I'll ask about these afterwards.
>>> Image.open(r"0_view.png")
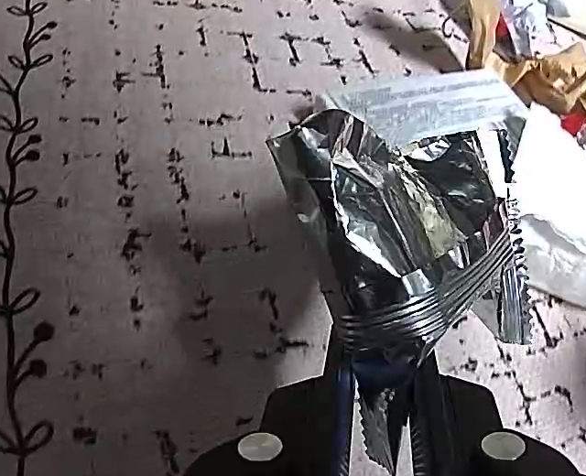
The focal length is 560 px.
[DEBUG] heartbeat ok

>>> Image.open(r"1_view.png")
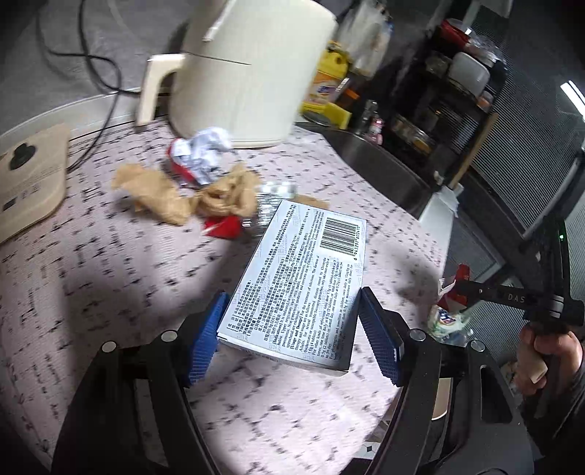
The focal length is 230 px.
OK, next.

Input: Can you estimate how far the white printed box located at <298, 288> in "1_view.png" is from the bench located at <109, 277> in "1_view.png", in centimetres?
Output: About 15.4 centimeters
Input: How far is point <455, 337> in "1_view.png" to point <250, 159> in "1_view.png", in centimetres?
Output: About 121.7 centimeters
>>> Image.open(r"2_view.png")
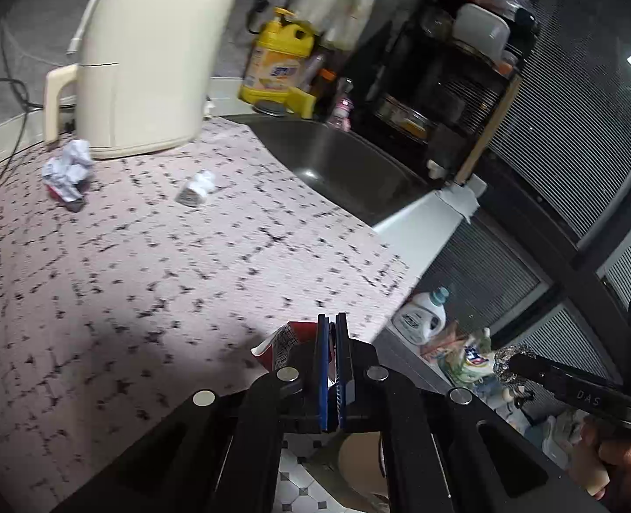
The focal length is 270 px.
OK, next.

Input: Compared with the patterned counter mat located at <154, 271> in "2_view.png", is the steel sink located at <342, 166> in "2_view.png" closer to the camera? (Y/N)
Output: N
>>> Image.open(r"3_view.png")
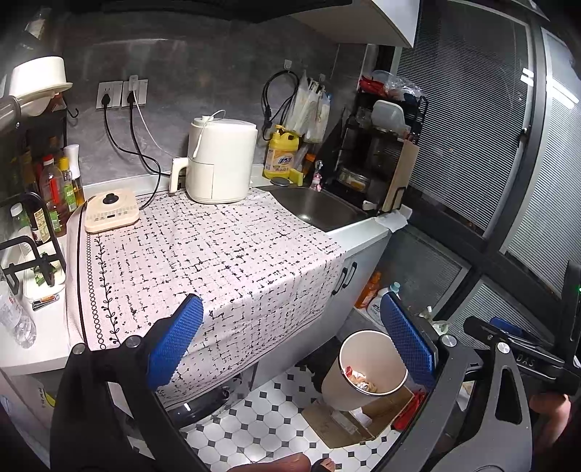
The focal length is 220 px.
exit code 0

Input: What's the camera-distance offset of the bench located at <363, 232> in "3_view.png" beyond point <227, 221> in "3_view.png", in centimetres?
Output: About 11.9 centimeters
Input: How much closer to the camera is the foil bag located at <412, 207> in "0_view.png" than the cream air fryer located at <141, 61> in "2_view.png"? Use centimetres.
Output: 9.4 centimeters
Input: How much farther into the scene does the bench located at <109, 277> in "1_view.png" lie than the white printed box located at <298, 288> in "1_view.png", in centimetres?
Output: About 2.2 centimeters
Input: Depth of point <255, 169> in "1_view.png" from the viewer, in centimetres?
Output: About 30.6 centimeters
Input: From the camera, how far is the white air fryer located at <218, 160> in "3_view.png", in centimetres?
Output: About 59.6 centimeters
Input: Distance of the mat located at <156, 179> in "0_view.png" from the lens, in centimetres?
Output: About 20.5 centimeters
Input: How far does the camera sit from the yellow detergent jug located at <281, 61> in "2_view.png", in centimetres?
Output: About 50.1 centimeters
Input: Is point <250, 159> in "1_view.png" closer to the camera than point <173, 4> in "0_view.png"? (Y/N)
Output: N
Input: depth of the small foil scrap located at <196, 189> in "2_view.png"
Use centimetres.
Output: About 28.1 centimeters
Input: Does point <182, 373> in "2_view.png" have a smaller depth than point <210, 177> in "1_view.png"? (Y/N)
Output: Y
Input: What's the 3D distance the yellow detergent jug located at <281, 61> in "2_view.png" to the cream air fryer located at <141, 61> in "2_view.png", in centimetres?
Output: About 40.2 centimeters
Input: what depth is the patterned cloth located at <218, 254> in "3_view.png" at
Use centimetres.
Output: About 48.4 centimeters
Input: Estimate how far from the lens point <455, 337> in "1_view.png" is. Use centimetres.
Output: About 83.3 centimeters
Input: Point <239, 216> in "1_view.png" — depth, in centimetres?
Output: About 18.8 centimeters
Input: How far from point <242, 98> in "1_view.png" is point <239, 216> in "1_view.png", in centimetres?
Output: About 17.4 centimeters
